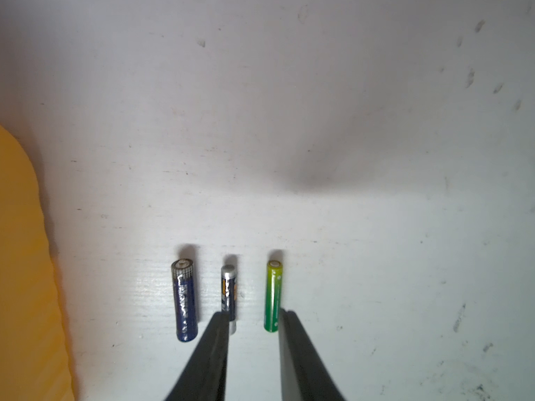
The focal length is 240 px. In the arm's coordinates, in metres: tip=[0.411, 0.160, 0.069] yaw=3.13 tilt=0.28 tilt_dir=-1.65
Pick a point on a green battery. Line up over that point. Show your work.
Green battery: at (273, 293)
Spot straight below the gripper: (250, 258)
Error right in the picture ≈ 0.014 m
Error up in the picture ≈ -0.018 m
Picture right, in the arm's axes = (cos(yaw), sin(yaw)) = (cos(3.13), sin(3.13)) = (-1.000, 0.012)
Picture up, in the arm's axes = (-sin(yaw), cos(yaw)) = (-0.012, -1.000)
Move = error right · picture right + error up · picture up = 0.014 · (-1.000, 0.012) + (-0.018) · (-0.012, -1.000) = (-0.014, 0.018) m
Target = tip + move = (0.411, 0.160) + (-0.014, 0.018) = (0.397, 0.178) m
Length of the move = √((-0.014)² + 0.018²) = 0.023 m
Lined up to begin with (within 0.02 m)? 0.023 ≥ 0.02, so no
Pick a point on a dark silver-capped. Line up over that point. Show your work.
Dark silver-capped: at (229, 290)
Spot straight below the gripper: (250, 258)
Error right in the picture ≈ -0.013 m
Error up in the picture ≈ -0.016 m
Picture right, in the arm's axes = (cos(yaw), sin(yaw)) = (cos(3.13), sin(3.13)) = (-1.000, 0.012)
Picture up, in the arm's axes = (-sin(yaw), cos(yaw)) = (-0.012, -1.000)
Move = error right · picture right + error up · picture up = -0.013 · (-1.000, 0.012) + (-0.016) · (-0.012, -1.000) = (0.013, 0.016) m
Target = tip + move = (0.411, 0.160) + (0.013, 0.016) = (0.424, 0.176) m
Length of the move = √(0.013² + 0.016²) = 0.021 m
Lined up to begin with (within 0.02 m)? 0.021 ≥ 0.02, so no
